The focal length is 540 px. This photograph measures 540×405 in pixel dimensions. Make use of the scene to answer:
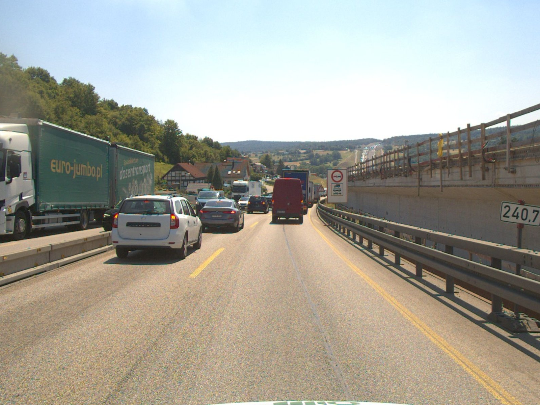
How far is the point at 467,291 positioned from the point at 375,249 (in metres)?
6.74

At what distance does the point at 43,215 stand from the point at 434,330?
56.5 feet

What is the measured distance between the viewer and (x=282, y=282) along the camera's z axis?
32.7 feet

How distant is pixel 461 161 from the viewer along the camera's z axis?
21893 millimetres

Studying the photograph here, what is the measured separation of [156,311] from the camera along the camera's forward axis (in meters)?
7.36

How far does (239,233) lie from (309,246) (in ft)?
21.0

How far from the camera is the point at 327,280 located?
404 inches

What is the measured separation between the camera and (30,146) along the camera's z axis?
19296 mm

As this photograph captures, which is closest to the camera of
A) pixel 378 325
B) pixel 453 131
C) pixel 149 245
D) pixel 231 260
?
pixel 378 325

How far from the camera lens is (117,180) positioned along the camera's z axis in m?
29.0

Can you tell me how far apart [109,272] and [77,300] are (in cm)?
293

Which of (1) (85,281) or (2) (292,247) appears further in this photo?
(2) (292,247)

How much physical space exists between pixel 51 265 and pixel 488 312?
840cm

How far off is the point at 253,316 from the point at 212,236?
13.9 metres

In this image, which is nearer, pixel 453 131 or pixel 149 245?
pixel 149 245

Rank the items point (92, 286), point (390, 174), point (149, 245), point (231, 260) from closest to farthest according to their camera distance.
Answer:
point (92, 286)
point (149, 245)
point (231, 260)
point (390, 174)

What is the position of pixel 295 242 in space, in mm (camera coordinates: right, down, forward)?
(884, 1324, 18839)

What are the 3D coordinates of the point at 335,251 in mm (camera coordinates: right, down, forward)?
(1879, 1359, 15616)

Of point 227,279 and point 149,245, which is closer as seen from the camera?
point 227,279

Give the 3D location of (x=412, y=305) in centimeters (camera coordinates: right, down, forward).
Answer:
(209, 145, 797)

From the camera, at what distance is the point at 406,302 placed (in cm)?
818

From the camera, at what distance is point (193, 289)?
9204mm

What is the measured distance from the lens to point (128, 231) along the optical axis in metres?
12.3
